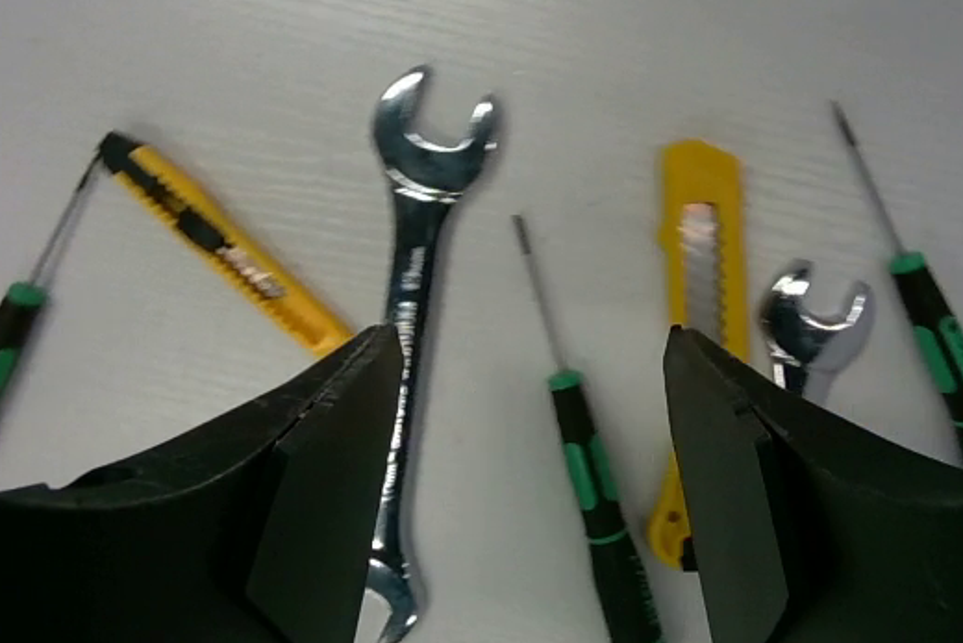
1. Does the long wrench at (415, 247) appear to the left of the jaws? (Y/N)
Y
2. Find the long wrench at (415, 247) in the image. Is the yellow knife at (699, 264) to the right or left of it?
Right
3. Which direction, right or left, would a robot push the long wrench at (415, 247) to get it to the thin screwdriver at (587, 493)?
Right
